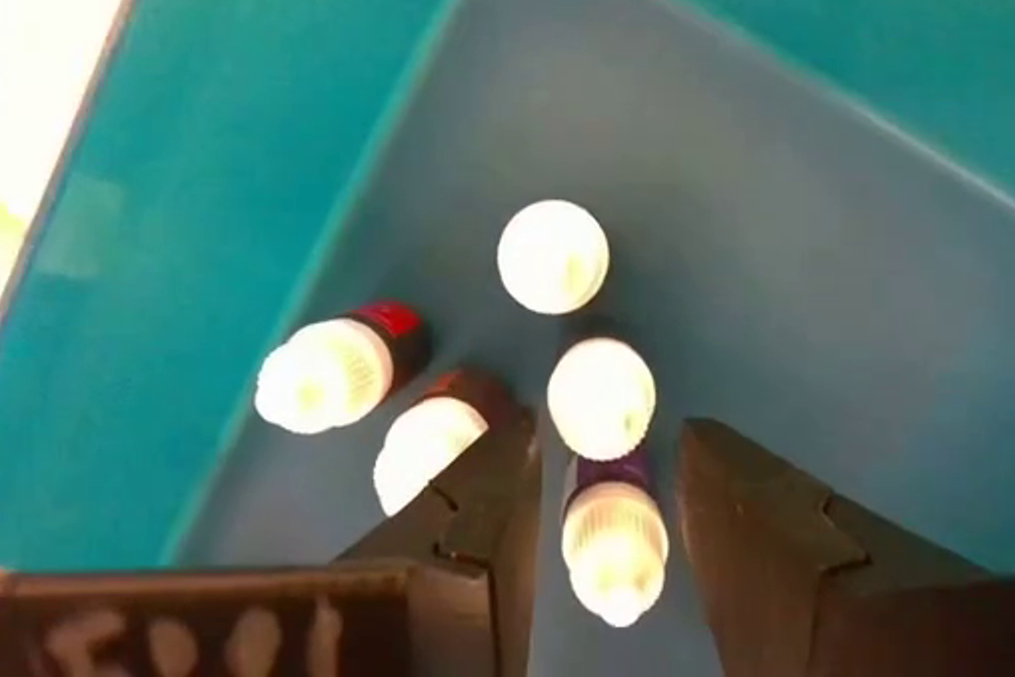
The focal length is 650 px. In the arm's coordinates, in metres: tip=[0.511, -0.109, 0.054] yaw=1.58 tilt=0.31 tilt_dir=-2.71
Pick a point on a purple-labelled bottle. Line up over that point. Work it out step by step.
Purple-labelled bottle: at (612, 538)
Going straight down, the gripper lands at: (616, 437)
Offset right in the image ≈ 0.000 m
Offset up in the image ≈ -0.014 m
Image right, in the arm's axes = (cos(yaw), sin(yaw)) = (cos(1.58), sin(1.58)) = (-0.009, 1.000)
Image up, in the arm's axes = (-sin(yaw), cos(yaw)) = (-1.000, -0.009)
Move = offset right × image right + offset up × image up = 0.000 × (-0.009, 1.000) + (-0.014) × (-1.000, -0.009) = (0.014, 0.000) m
Goal = tip + move = (0.511, -0.109) + (0.014, 0.000) = (0.525, -0.109) m
Length of the move = √(0.014² + 0.000²) = 0.014 m
Lined up before moving (within 0.02 m)? 0.014 < 0.02, so yes
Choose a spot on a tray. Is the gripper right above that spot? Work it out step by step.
Tray: at (952, 278)
Going straight down, the gripper lands at: (616, 437)
Offset right in the image ≈ 0.066 m
Offset up in the image ≈ 0.026 m
Image right, in the arm's axes = (cos(yaw), sin(yaw)) = (cos(1.58), sin(1.58)) = (-0.009, 1.000)
Image up, in the arm's axes = (-sin(yaw), cos(yaw)) = (-1.000, -0.009)
Move = offset right × image right + offset up × image up = 0.066 × (-0.009, 1.000) + 0.026 × (-1.000, -0.009) = (-0.027, 0.066) m
Goal = tip + move = (0.511, -0.109) + (-0.027, 0.066) = (0.484, -0.043) m
Length of the move = √((-0.027)² + 0.066²) = 0.071 m
Lined up (within 0.02 m)? 0.071 ≥ 0.02, so no
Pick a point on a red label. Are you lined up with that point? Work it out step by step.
Red label: at (388, 318)
Going straight down, the gripper lands at: (616, 437)
Offset right in the image ≈ -0.044 m
Offset up in the image ≈ 0.019 m
Image right, in the arm's axes = (cos(yaw), sin(yaw)) = (cos(1.58), sin(1.58)) = (-0.009, 1.000)
Image up, in the arm's axes = (-sin(yaw), cos(yaw)) = (-1.000, -0.009)
Move = offset right × image right + offset up × image up = -0.044 × (-0.009, 1.000) + 0.019 × (-1.000, -0.009) = (-0.019, -0.044) m
Goal = tip + move = (0.511, -0.109) + (-0.019, -0.044) = (0.492, -0.153) m
Length of the move = √((-0.019)² + (-0.044)²) = 0.048 m
Lined up (within 0.02 m)? 0.048 ≥ 0.02, so no
